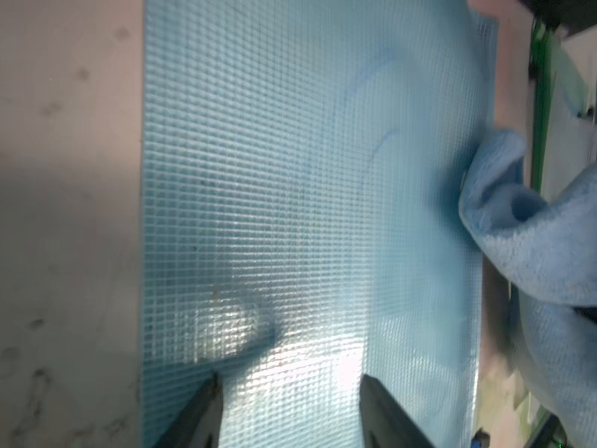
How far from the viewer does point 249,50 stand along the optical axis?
0.324 feet

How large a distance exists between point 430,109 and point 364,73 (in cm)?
6.1

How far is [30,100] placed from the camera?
0.217 ft

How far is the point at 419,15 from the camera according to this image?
0.522ft

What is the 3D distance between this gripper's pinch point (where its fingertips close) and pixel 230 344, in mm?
27

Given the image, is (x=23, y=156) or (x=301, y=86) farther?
(x=301, y=86)

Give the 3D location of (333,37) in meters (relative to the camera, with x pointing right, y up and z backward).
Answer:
(0.016, 0.080, -0.122)

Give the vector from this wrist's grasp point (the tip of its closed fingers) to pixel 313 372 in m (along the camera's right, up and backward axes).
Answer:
(0.010, -0.012, -0.027)

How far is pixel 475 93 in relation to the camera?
0.203 meters

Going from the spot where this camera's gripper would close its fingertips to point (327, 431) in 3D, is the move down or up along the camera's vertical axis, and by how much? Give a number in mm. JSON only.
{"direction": "down", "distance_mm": 45}

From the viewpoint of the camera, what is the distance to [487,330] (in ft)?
0.752

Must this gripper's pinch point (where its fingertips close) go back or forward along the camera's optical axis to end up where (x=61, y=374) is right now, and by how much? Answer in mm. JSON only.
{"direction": "back", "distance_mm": 24}

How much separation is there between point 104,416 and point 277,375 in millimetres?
62

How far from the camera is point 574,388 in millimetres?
181

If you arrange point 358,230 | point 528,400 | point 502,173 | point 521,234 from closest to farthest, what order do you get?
point 358,230
point 521,234
point 502,173
point 528,400

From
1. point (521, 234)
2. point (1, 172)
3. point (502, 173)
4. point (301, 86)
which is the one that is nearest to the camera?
point (1, 172)

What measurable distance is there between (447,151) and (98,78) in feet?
0.634

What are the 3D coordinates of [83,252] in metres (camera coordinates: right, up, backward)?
(-0.064, -0.008, -0.072)

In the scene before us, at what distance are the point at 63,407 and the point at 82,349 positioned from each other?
0.052ft

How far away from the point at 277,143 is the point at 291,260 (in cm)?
4.7

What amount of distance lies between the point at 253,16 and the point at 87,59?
0.059 metres

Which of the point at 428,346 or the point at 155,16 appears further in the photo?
the point at 428,346

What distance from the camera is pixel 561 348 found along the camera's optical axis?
0.183 metres

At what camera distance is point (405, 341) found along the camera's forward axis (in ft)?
0.515

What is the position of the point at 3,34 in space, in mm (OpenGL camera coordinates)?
(-74, 44, -64)

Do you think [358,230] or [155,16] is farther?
[358,230]

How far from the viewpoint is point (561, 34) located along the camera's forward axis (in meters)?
0.303
